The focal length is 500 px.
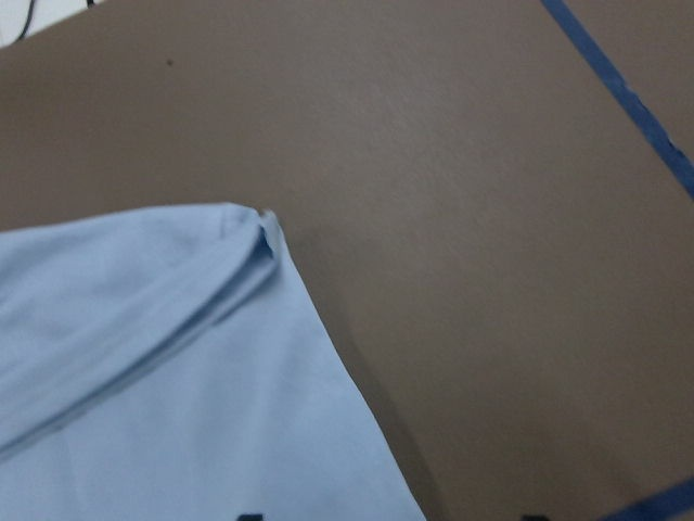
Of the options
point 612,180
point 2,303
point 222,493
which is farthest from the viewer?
point 2,303

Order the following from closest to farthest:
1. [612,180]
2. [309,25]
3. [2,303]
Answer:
[612,180]
[2,303]
[309,25]

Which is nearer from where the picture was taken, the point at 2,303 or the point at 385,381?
the point at 385,381

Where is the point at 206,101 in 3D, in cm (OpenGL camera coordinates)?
(-8.7, 9.6, -30.7)

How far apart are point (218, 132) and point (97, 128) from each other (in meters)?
0.082

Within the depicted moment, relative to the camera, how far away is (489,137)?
10.53 inches

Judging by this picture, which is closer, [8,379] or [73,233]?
[8,379]

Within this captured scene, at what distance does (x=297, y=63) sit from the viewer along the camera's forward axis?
0.306 meters

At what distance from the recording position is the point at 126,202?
0.950 feet

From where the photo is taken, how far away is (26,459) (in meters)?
0.246

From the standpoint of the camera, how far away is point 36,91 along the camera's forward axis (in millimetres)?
331

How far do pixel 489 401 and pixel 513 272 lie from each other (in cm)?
6.1

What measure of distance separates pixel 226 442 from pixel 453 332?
11.7cm

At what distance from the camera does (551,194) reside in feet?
0.823

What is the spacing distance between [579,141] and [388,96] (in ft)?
0.346

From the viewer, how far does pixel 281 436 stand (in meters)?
0.229

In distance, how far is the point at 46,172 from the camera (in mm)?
307

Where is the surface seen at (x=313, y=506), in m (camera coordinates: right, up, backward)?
(-0.015, -0.107, -0.216)

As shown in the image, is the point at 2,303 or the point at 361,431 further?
the point at 2,303

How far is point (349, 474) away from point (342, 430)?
0.061ft

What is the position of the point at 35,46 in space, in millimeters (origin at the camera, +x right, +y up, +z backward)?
(-218, 148, -347)

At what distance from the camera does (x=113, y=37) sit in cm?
33.8

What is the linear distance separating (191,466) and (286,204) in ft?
0.450
